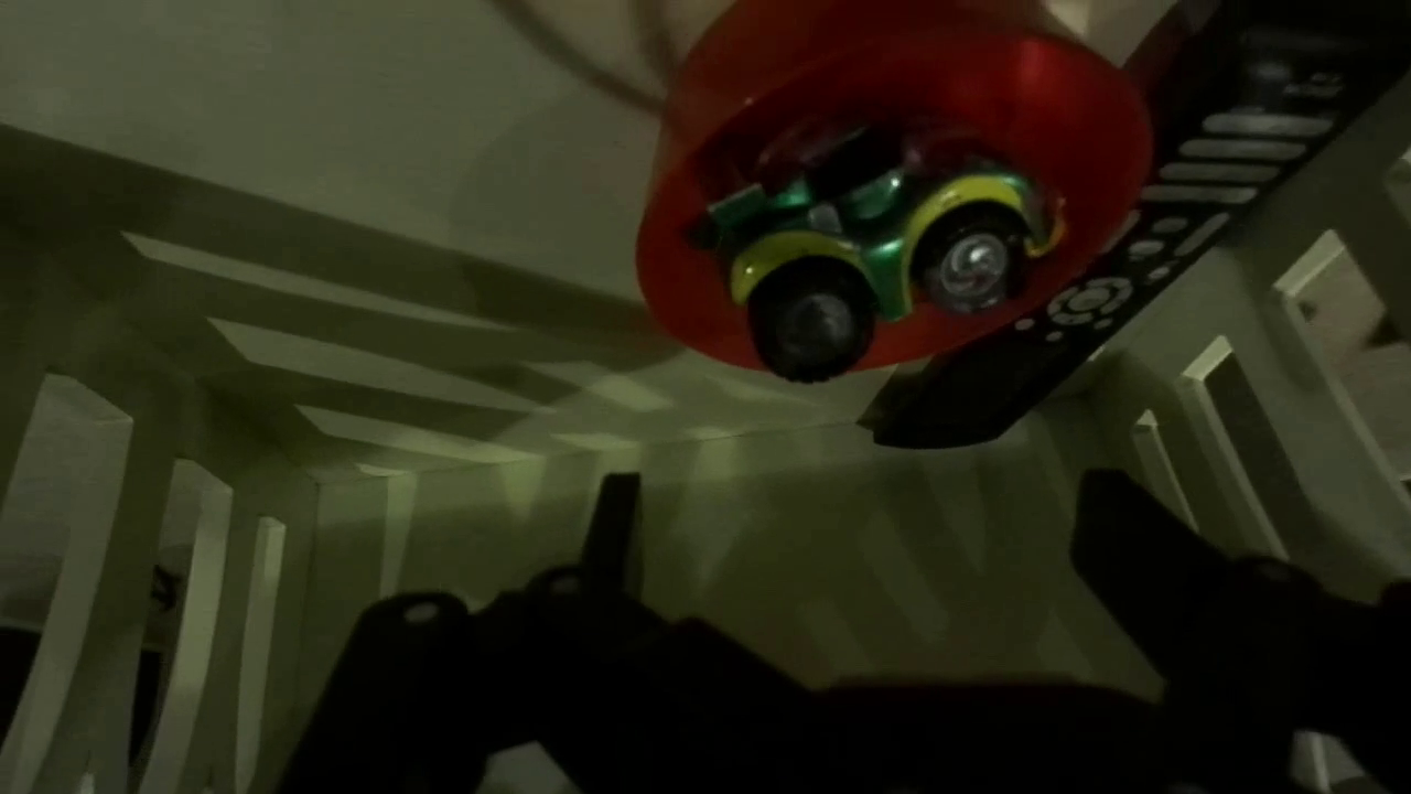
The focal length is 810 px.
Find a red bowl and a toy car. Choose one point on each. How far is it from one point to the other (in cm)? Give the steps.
Red bowl: pixel (796, 58), depth ≈ 14.9 cm
Toy car: pixel (884, 222), depth ≈ 18.4 cm
Offset in the image plane ≈ 3.3 cm
Depth offset = 18.4 - 14.9 = 3.5 cm
Straight-line distance = √(offset in the image plane² + depth offset²) = √(3.3² + 3.5²) = 4.8 cm
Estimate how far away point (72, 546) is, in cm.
23.1
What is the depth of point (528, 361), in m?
0.302
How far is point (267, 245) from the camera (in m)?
0.232
